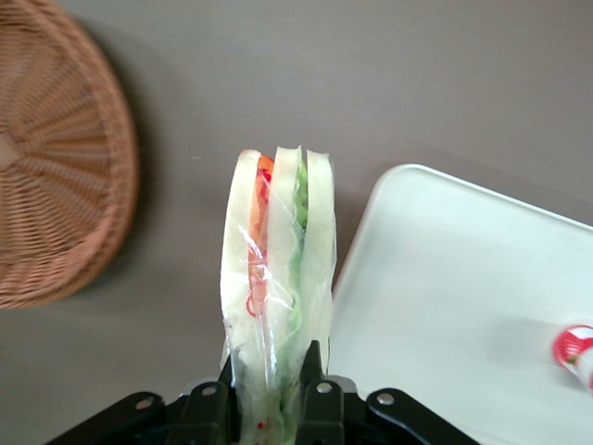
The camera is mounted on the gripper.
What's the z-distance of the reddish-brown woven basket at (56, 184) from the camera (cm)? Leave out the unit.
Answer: 34.9
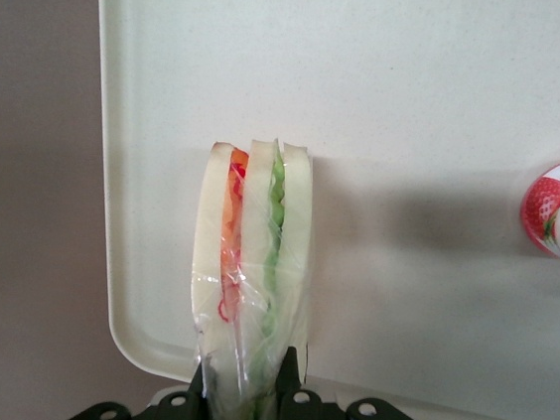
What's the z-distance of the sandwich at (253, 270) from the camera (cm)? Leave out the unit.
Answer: 14.4
